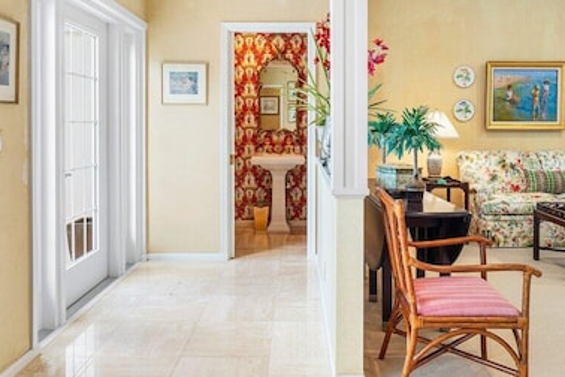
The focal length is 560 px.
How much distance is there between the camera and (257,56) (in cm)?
640

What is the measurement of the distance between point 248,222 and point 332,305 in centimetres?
408

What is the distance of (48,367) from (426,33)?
490cm

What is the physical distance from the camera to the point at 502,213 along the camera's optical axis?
5.36 m

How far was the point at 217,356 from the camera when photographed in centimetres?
299

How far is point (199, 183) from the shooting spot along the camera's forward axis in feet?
16.2

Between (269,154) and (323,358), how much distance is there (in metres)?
3.83

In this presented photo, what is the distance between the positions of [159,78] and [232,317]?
2.27 metres

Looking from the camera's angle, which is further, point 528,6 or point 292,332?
point 528,6

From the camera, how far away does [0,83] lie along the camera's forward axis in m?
2.57

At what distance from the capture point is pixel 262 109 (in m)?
6.54

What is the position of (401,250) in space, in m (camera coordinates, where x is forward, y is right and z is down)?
(2.42, 0.51, 0.26)

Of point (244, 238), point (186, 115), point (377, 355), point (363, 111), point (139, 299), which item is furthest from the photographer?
point (244, 238)

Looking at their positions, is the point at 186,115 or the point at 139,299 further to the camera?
the point at 186,115

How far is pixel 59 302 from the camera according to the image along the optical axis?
133 inches

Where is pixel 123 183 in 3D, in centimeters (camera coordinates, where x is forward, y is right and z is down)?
(460, -129, -5)

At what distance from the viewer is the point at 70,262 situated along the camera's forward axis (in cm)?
382

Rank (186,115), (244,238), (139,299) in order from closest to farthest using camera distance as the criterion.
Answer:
(139,299)
(186,115)
(244,238)

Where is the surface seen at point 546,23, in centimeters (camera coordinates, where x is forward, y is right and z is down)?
(598, 292, -182)

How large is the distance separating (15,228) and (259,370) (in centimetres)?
138

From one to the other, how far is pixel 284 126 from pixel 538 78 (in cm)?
288

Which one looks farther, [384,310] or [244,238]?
[244,238]

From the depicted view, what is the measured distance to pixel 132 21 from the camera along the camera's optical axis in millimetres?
4320
